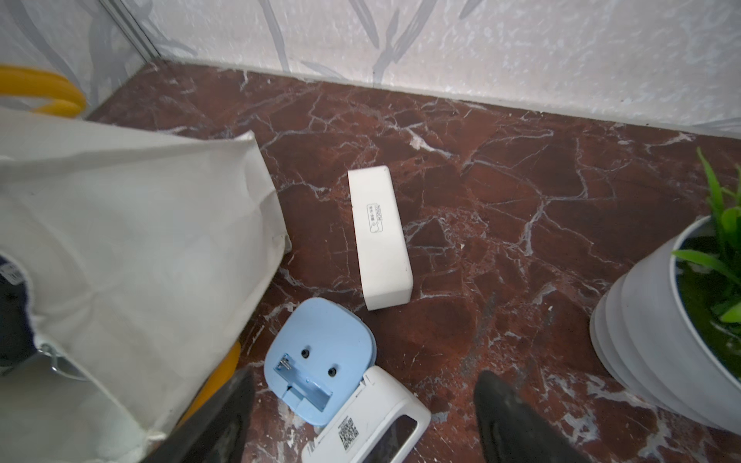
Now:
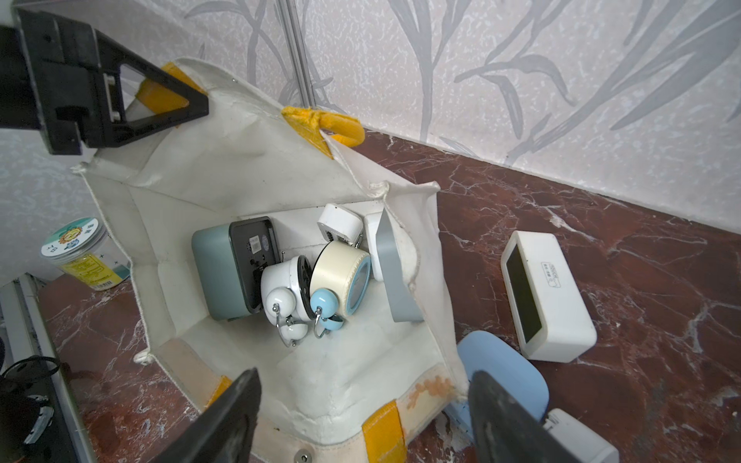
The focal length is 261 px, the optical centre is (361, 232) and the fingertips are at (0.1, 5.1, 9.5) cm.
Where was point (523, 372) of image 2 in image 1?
[350, 331]
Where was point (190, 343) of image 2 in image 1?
out of view
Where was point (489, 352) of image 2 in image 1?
[318, 318]
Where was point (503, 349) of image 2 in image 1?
[332, 312]
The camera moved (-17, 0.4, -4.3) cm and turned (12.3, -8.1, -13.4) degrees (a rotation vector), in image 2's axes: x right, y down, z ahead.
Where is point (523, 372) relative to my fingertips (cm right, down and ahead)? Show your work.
Same point in image 1: (350, 331)
Lens distortion: small
Corrected for the turn = (350, 331) rotated by (-12.3, 8.1, 13.4) degrees = (355, 400)
Disparity in x = 355 − 523 = -168 px
Pixels from centre = 355 − 361 = -6 px
Depth = (focal length × move right − pixels from centre × move ahead) ÷ disparity = (261 × (-17) − (-6) × (-4.3)) ÷ (-168) = (-4437 − 25.8) ÷ (-168) = -4462.8 ÷ (-168) = 26.6 cm
Right of the camera ≈ 16.6 cm
Down from the camera ≈ 13.3 cm
Offset = (right, down, depth) − fingertips = (16.6, 13.3, 26.6) − (0.1, 5.1, 9.5) = (16.5, 8.2, 17.1) cm
Between the fingers? no
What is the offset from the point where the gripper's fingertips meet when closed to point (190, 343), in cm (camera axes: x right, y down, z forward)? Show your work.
Same point in image 1: out of view, so can't triangulate
Estimated depth ≈ 21.5 cm
Right of the camera ≈ -14.1 cm
Down from the camera ≈ 8.5 cm
Offset = (right, down, depth) − fingertips = (-14.1, 8.5, 21.5) − (0.1, 5.1, 9.5) = (-14.2, 3.4, 12.0) cm
Between the fingers? no
